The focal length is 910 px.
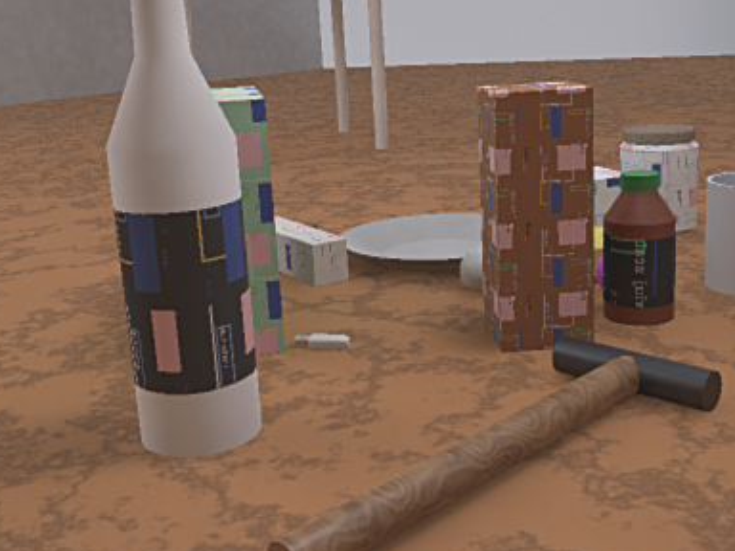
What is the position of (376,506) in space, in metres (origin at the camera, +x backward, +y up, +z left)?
(-0.438, -0.109, -0.004)

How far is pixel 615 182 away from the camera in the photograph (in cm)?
93.6

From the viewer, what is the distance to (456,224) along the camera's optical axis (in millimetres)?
1062

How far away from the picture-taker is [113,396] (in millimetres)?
652

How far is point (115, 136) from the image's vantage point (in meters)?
0.517

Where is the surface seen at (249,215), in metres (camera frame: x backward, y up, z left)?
(-0.686, 0.046, 0.089)

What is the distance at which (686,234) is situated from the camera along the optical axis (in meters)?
1.017

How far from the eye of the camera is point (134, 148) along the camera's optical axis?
50.6cm

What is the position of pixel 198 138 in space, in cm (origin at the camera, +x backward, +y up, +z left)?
(-51.1, 7.8, 9.6)

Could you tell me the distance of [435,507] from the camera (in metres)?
0.462

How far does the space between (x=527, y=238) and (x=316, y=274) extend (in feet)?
0.921

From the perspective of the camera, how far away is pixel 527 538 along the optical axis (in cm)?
44.7

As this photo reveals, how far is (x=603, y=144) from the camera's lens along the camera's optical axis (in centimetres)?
175.4
